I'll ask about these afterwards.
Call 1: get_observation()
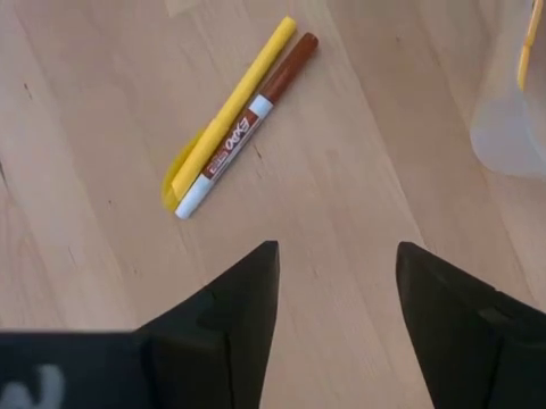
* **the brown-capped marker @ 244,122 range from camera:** 22.4 cm
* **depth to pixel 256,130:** 23.1 cm
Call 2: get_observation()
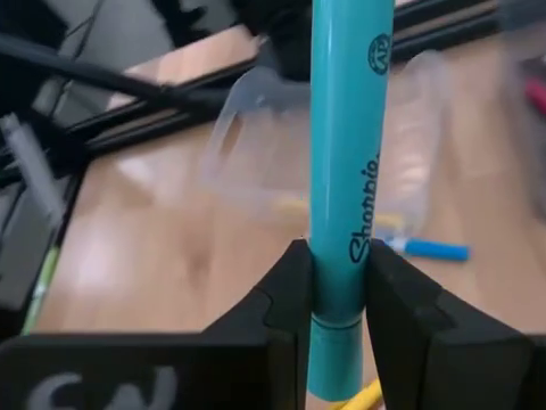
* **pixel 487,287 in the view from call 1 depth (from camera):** 7.2 cm
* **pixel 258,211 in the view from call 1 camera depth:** 23.2 cm
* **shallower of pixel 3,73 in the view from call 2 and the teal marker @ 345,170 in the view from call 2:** the teal marker @ 345,170 in the view from call 2
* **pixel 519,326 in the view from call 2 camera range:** 23.9 cm
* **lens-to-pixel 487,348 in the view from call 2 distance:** 4.5 cm
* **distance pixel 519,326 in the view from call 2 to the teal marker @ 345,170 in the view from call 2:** 23.4 cm
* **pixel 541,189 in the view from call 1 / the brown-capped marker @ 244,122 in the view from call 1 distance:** 18.1 cm
